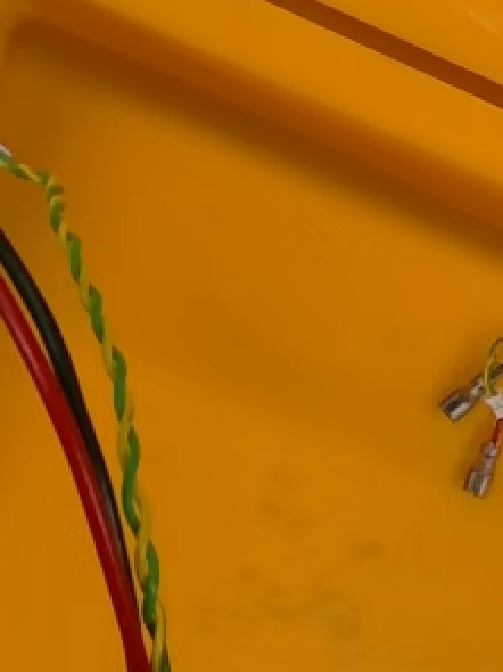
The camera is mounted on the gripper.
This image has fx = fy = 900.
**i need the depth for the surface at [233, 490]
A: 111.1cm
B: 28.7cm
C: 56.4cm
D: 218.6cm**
B

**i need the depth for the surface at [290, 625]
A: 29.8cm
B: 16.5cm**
A

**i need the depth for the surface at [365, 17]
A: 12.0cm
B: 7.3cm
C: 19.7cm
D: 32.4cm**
C

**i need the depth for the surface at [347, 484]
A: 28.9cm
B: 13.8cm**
A

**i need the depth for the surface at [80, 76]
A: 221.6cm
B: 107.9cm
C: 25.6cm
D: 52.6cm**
C

